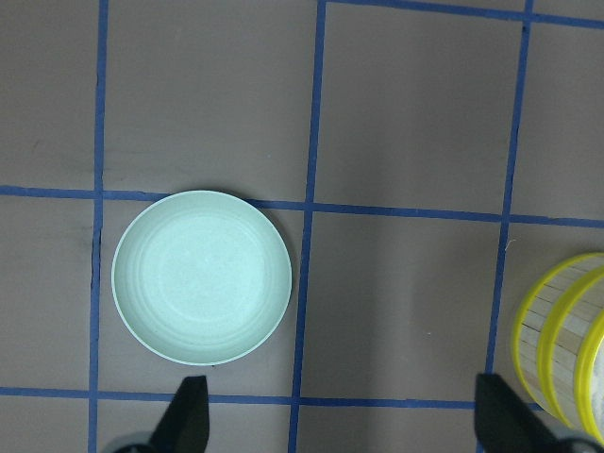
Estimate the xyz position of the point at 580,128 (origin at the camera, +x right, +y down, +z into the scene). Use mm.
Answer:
(338, -119, 535)

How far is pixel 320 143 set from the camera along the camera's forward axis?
1.685ft

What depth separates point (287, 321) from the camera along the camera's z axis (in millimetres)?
530

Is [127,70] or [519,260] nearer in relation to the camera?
[127,70]

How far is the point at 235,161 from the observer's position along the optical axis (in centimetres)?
50.8

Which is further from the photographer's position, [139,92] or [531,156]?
[531,156]

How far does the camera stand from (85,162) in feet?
1.63

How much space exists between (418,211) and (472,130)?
11.7 cm

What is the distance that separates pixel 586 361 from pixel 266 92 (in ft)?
1.44

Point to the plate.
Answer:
(202, 276)

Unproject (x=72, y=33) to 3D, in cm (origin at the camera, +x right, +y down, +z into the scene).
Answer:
(-26.0, -21.4, 48.4)

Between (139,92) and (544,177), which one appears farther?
(544,177)

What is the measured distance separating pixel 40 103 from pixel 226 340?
342mm

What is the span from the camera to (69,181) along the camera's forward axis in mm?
497

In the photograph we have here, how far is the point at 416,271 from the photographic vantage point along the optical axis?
53.5 centimetres

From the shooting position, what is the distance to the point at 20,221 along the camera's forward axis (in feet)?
1.63

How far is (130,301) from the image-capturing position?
19.65 inches

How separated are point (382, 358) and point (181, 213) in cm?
30.1
